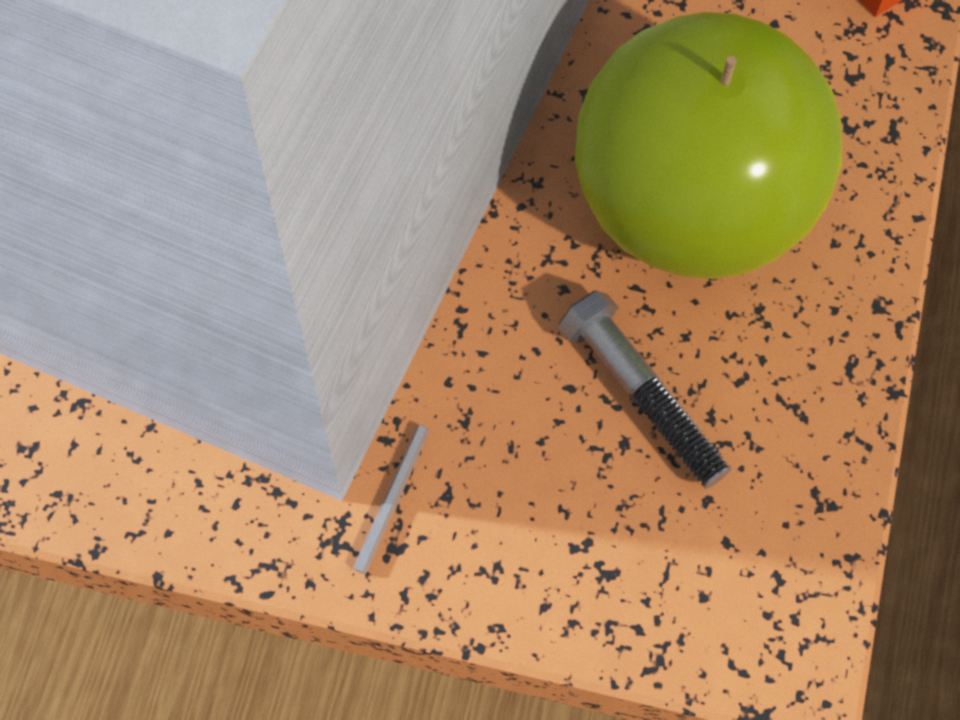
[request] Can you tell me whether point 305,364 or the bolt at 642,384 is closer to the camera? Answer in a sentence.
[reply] Of point 305,364 and the bolt at 642,384, the shallower in depth is point 305,364.
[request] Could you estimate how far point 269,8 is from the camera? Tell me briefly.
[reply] In camera coordinates, point 269,8 has a depth of 0.252 m.
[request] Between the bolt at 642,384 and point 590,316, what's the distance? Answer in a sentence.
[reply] Measured in 3D, the distance from the bolt at 642,384 to point 590,316 is 0.024 m.
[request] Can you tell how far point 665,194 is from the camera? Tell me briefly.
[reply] Along the camera's viewing axis, point 665,194 is 0.426 m out.
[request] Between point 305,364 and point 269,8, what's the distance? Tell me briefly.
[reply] The distance of point 305,364 from point 269,8 is about 0.120 m.
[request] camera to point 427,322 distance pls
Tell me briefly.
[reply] The picture puts point 427,322 at a depth of 0.468 m.
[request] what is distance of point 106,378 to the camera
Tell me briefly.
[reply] Along the camera's viewing axis, point 106,378 is 0.441 m out.
